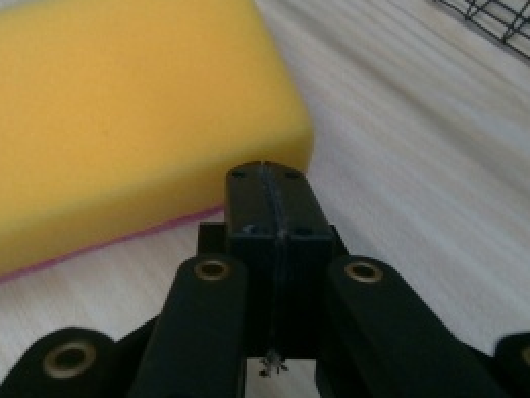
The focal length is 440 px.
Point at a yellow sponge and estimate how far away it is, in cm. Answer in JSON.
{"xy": [66, 113], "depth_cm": 10.8}
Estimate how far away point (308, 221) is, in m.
0.076
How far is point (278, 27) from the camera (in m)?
0.154
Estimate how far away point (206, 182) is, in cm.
8.9
